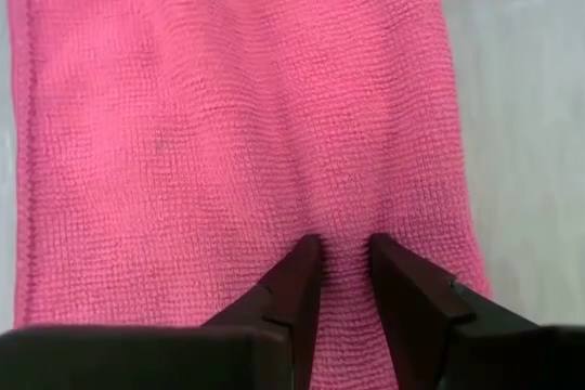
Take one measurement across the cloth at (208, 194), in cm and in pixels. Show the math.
True size ≈ 12.9 cm
Edges: (17, 194), (466, 194)
Apparent size = 466 - 17 = 449 px
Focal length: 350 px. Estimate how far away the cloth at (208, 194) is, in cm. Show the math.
Depth = focal length * true size / apparent size = 350 * 12.9 / 449 = 10.1 cm
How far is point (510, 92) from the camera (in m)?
0.107
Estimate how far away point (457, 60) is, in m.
0.108
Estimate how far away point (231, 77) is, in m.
0.101
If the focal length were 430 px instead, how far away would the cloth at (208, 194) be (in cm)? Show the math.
Depth = focal length * true size / apparent size = 430 * 12.9 / 449 = 12.4 cm
